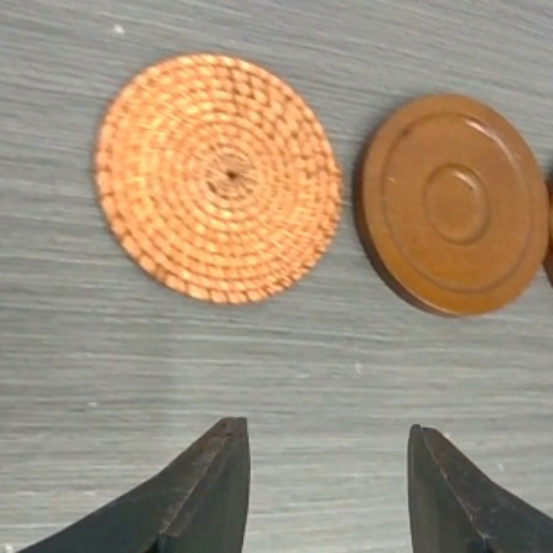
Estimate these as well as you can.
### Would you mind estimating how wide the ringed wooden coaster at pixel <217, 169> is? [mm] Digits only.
105

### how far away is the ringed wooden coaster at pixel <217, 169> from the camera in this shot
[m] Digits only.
0.295

